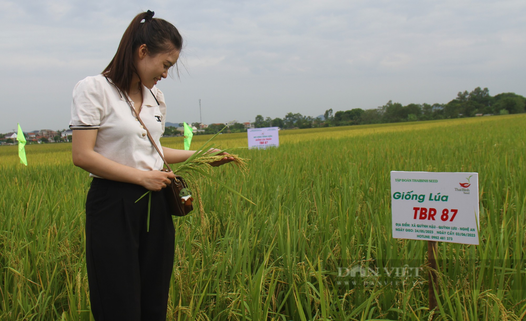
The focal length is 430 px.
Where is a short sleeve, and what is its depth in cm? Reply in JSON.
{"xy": [87, 105], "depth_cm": 150.9}
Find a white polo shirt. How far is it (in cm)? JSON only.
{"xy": [120, 122], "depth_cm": 157.3}
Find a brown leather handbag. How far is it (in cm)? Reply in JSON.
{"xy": [175, 182], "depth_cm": 164.8}
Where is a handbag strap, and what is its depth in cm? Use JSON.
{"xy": [143, 123], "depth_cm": 164.9}
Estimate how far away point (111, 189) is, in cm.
156.1
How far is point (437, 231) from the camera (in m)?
1.928
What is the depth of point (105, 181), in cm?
157.1
